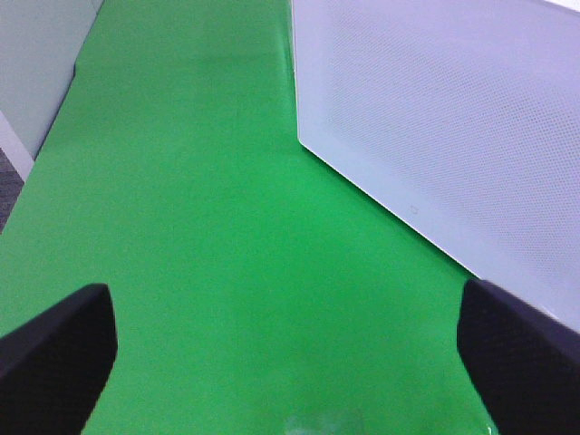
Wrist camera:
Ignoring sideways offset, the green cloth at (283, 307) is ahead of the fingertips along the gripper's axis by 0.25 m.
